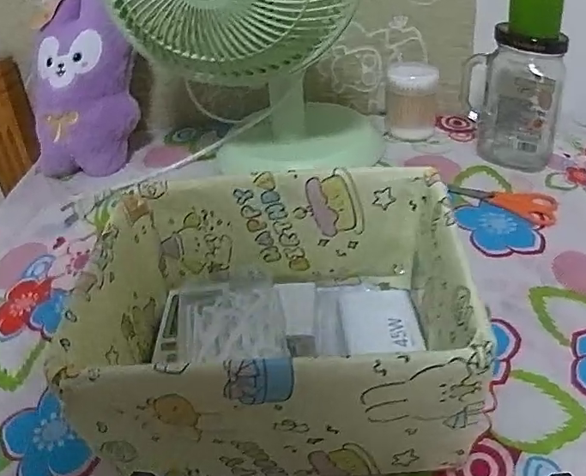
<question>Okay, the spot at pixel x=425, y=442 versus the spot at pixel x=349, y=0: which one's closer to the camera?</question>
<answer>the spot at pixel x=425, y=442</answer>
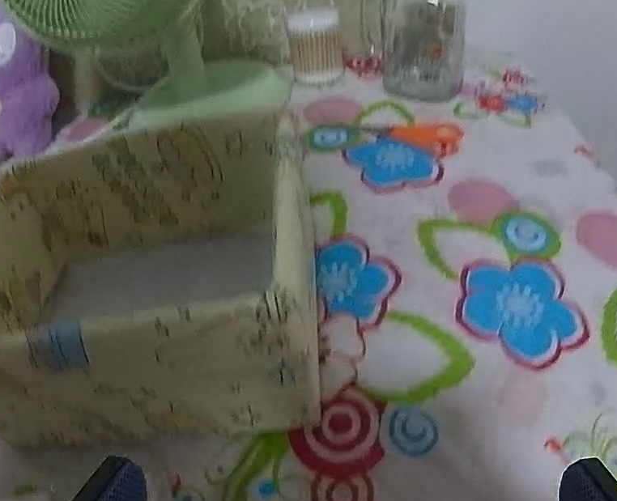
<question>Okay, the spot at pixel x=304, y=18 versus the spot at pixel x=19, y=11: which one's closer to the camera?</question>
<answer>the spot at pixel x=19, y=11</answer>
